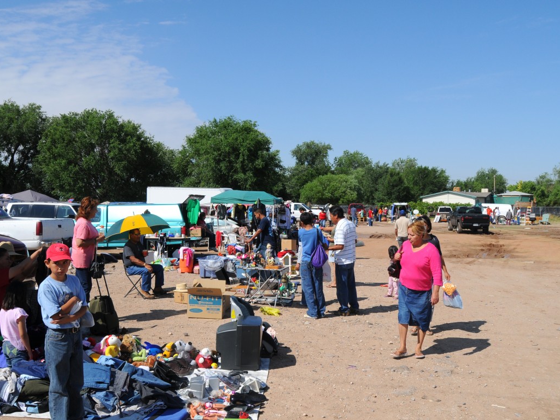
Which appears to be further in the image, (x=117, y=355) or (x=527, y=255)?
(x=527, y=255)

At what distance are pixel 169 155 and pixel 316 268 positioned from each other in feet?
184

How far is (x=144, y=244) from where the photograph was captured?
17.0m

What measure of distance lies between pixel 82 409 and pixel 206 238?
1445 centimetres

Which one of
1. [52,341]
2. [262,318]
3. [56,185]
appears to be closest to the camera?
[52,341]

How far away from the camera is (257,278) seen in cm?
1010

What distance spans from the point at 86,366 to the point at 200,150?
49249mm

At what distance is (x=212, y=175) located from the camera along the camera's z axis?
165 feet

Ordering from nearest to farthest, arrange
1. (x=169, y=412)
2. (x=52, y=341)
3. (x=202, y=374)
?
1. (x=52, y=341)
2. (x=169, y=412)
3. (x=202, y=374)

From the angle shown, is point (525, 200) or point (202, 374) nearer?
point (202, 374)

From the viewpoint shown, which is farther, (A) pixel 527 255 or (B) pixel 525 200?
(B) pixel 525 200

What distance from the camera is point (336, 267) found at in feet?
28.4

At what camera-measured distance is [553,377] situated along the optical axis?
5834mm

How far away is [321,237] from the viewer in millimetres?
8352

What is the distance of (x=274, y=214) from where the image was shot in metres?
26.4

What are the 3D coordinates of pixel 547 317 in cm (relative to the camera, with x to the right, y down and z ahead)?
(488, 196, 894)

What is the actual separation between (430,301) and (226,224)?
1706 centimetres

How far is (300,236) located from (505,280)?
26.1 feet

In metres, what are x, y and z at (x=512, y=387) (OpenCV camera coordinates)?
(2.60, 1.99, 5.49)

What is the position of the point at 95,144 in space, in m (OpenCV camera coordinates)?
(-16.74, -5.97, 43.94)

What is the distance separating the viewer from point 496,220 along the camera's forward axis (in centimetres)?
4693

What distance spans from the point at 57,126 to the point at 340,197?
128 ft

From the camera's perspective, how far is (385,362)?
6.33 metres
